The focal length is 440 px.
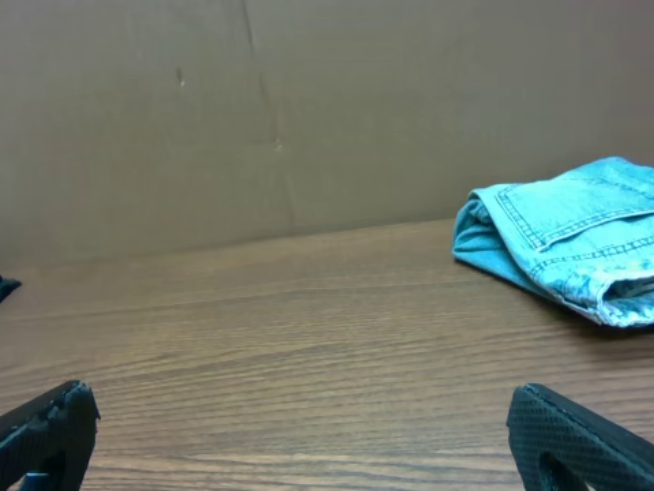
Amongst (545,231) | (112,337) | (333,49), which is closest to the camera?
(545,231)

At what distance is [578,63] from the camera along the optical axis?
1.749 feet

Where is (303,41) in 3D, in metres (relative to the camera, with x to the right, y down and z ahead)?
(-0.029, -0.244, 0.526)

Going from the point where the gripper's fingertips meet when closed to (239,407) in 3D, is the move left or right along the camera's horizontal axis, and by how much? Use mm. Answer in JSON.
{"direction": "left", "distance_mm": 66}

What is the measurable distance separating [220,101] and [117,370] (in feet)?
1.133

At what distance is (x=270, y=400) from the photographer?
35.9cm

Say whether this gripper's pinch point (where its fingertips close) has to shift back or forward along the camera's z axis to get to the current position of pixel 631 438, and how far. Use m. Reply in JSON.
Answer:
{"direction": "back", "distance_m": 0.025}

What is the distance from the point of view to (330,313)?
0.460 metres

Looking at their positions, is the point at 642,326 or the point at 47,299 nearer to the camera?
the point at 642,326

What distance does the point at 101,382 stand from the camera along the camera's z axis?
1.347 ft

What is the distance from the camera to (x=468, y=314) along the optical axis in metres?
0.423

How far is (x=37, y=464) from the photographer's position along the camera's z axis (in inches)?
2.89

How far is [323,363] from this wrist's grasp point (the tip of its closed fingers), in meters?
0.304

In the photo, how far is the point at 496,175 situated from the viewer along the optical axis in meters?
0.601

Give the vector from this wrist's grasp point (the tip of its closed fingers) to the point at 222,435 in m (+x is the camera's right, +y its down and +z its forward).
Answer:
(-0.074, 0.111, 0.238)

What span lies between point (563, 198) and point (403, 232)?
0.200 metres

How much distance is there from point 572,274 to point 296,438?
0.255 meters

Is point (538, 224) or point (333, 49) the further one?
point (333, 49)

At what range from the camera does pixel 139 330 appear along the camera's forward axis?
0.483 meters

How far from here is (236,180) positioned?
2.018 ft

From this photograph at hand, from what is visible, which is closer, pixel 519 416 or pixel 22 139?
pixel 519 416

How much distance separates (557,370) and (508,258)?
14.2 cm

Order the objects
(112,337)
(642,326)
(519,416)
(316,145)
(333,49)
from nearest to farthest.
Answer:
(519,416) < (642,326) < (112,337) < (333,49) < (316,145)

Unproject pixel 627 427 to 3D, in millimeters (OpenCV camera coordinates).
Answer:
(192, 116, 292)

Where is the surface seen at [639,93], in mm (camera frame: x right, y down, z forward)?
(374, -182, 547)

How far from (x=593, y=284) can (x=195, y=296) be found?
16.16 inches

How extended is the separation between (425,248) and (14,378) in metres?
0.480
